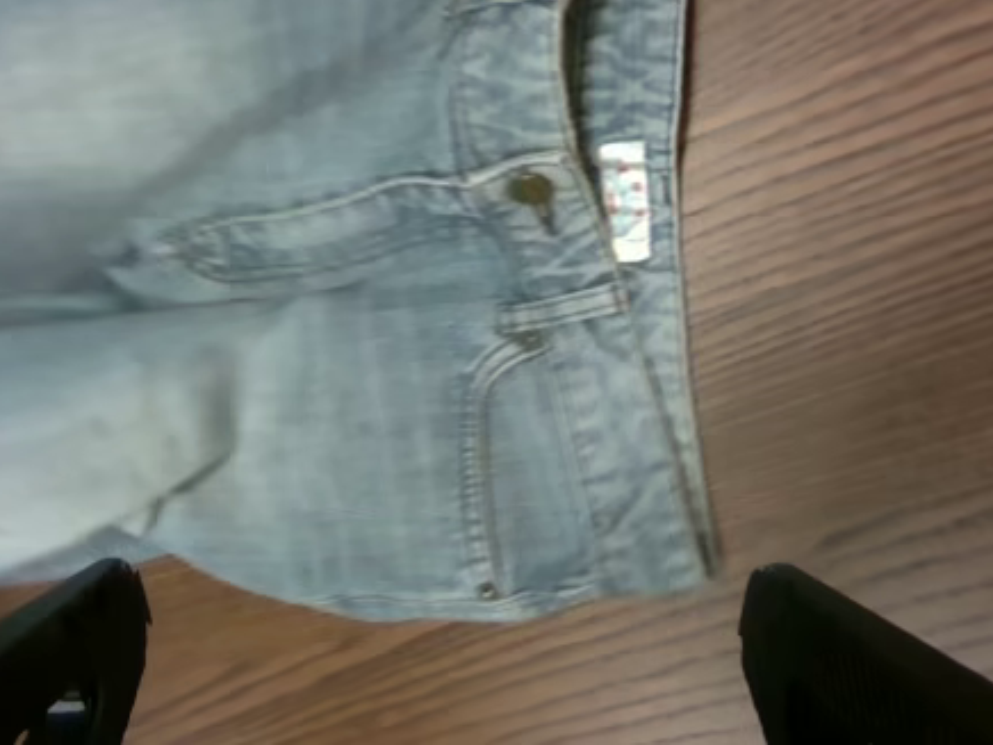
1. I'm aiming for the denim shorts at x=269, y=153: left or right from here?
left
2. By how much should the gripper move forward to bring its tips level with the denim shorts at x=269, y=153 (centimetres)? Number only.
28.9
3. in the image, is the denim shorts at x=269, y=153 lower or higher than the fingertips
higher
